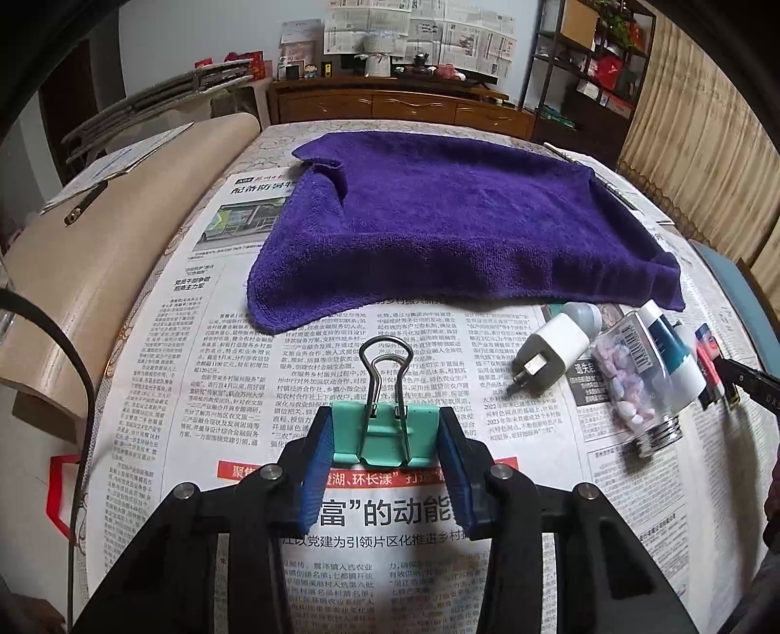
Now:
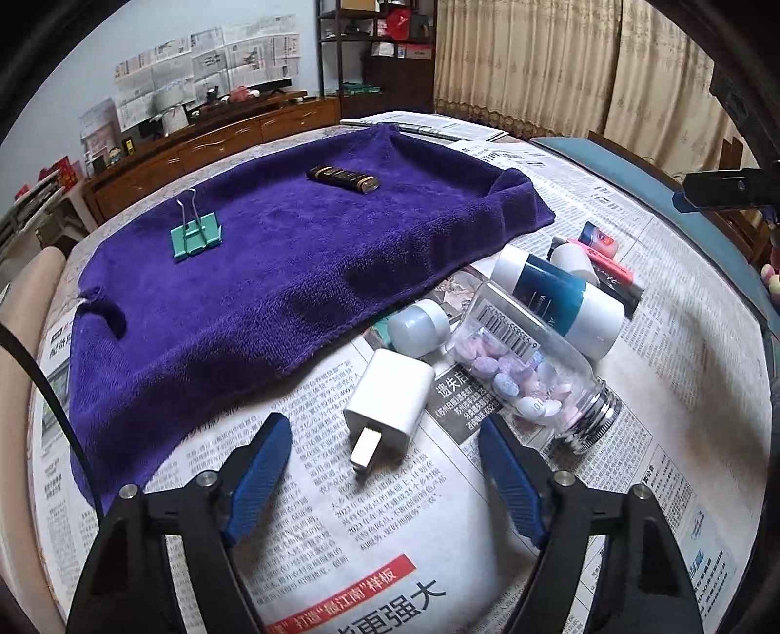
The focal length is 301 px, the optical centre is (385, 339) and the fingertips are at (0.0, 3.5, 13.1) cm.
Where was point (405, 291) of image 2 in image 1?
[578, 295]
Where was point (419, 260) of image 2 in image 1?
[595, 278]
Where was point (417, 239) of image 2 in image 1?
[601, 263]
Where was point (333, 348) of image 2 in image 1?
[519, 303]
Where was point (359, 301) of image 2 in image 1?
[551, 281]
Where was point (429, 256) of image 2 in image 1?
[601, 280]
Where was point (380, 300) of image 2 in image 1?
[562, 290]
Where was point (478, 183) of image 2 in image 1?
[641, 252]
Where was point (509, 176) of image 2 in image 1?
[666, 258]
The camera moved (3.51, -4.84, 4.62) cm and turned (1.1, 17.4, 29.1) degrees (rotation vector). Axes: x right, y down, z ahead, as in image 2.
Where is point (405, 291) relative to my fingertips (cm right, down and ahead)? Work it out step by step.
Same point in image 1: (578, 295)
Lens distortion: too large to triangulate
Depth by eye ~ 15.8 cm
Right of the camera = (x - centre x) * depth / focal length = (405 - 385) * 15.8 / 301 = 1.0 cm
Down from the camera = (y - centre y) * depth / focal length = (291 - 339) * 15.8 / 301 = -2.5 cm
Offset = (right, down, depth) - fingertips = (1.0, -2.5, 15.8) - (0.0, 3.5, 13.1) = (1.0, -6.0, 2.7) cm
Would closing now pinch that exact spot? no
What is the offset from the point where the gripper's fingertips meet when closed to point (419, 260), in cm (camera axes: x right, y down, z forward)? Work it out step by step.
Same point in image 1: (595, 278)
Lens distortion: too large to triangulate
Depth by eye ~ 15.2 cm
Right of the camera = (x - centre x) * depth / focal length = (419 - 385) * 15.2 / 301 = 1.7 cm
Down from the camera = (y - centre y) * depth / focal length = (260 - 339) * 15.2 / 301 = -4.0 cm
Offset = (right, down, depth) - fingertips = (1.7, -4.0, 15.2) - (0.0, 3.5, 13.1) = (1.7, -7.5, 2.1) cm
Would closing now pinch that exact spot? no
